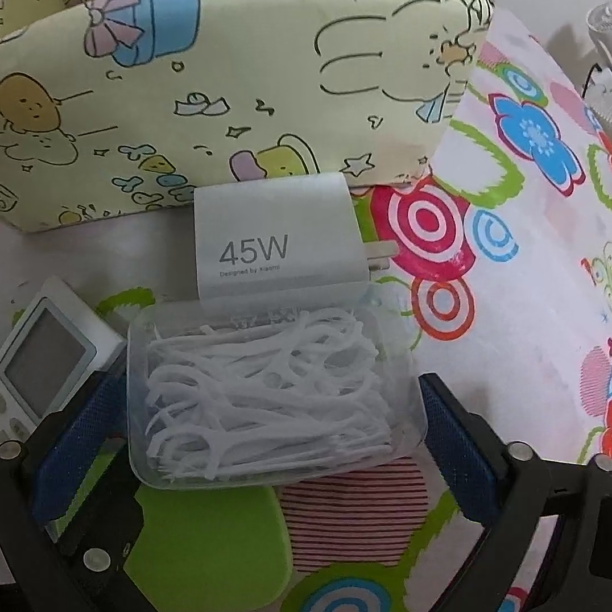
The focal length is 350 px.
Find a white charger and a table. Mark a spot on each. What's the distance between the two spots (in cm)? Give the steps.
White charger: at (277, 239), depth ≈ 11.3 cm
Table: at (524, 285), depth ≈ 13.0 cm
Gap across the image ≈ 11.7 cm
Depth gap = 13.0 - 11.3 = 1.7 cm
Straight-line distance = √(gap across the image² + depth gap²) = √(11.7² + 1.7²) = 11.8 cm
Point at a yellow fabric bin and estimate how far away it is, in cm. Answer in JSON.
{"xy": [181, 103], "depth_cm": 8.6}
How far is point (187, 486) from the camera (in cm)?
8.7
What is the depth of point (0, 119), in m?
0.072
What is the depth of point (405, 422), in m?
0.096
